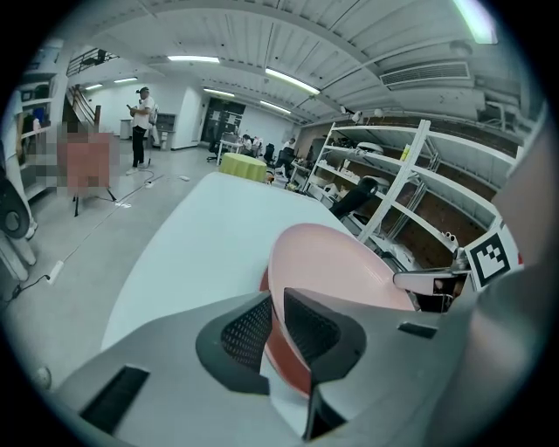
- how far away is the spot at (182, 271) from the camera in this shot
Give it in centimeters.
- approx. 16.4 cm
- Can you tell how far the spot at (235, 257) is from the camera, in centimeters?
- approx. 22.6 cm
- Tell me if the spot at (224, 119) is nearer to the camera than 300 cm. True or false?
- false
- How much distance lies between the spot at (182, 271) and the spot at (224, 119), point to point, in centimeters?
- approx. 718.0 cm
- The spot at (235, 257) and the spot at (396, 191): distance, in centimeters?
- approx. 159.7 cm
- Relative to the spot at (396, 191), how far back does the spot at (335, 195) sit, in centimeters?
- approx. 105.6 cm
